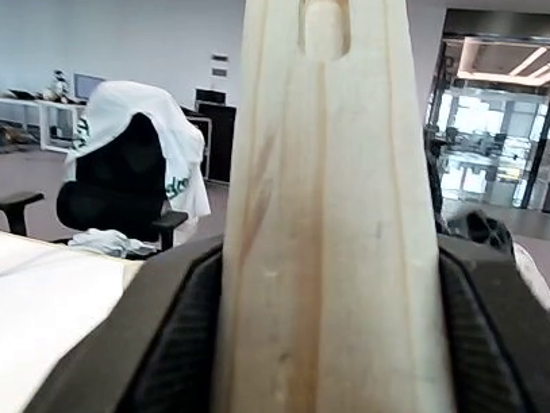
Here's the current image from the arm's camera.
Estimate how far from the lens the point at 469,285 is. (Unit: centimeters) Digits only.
6.1
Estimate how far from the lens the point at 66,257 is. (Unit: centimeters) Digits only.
93.3
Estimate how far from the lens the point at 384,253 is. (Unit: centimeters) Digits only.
7.2
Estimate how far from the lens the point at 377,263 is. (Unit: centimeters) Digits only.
7.2
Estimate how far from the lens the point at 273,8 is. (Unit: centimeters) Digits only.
9.6
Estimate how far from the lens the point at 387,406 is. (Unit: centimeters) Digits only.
6.3
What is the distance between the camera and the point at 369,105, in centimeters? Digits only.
8.4
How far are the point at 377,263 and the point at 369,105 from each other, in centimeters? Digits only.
3.4
